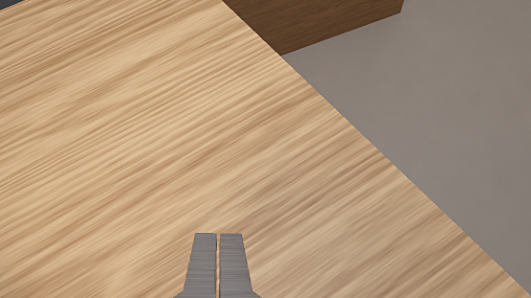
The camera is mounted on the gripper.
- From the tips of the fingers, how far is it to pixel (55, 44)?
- 20.1 cm.
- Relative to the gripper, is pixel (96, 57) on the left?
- Yep.
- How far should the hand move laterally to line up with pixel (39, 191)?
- Left 9.2 cm.
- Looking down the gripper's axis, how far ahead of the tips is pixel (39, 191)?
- 6.7 cm.
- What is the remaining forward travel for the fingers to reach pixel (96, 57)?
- 14.7 cm.
